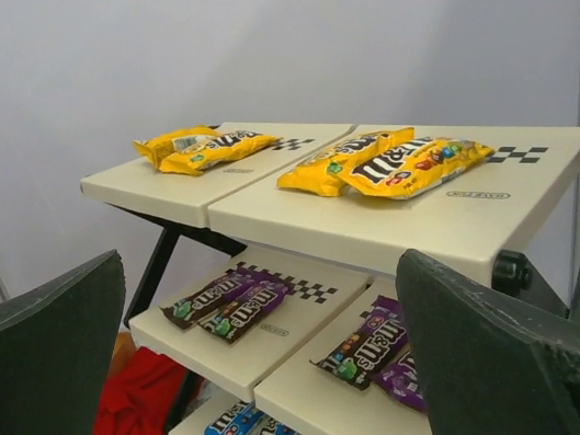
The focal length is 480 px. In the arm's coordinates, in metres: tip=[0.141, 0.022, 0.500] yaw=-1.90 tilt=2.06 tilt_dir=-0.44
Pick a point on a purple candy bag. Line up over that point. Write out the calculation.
Purple candy bag: pixel (362, 355)
Where the gripper would land: (296, 416)
Error right in the picture ≈ 0.048 m
Error up in the picture ≈ 0.248 m
Picture right, in the arm's axes = (cos(yaw), sin(yaw)) = (cos(-1.90), sin(-1.90)) = (-0.323, -0.946)
Picture up, in the arm's axes = (-sin(yaw), cos(yaw)) = (0.946, -0.323)
Move = error right · picture right + error up · picture up = 0.048 · (-0.323, -0.946) + 0.248 · (0.946, -0.323) = (0.219, -0.126) m
Goal = tip + move = (0.141, 0.022) + (0.219, -0.126) = (0.360, -0.104) m
Distance to move = √(0.219² + (-0.126)²) = 0.253 m
Lined up to begin with (within 0.02 m)? 0.253 ≥ 0.02, so no
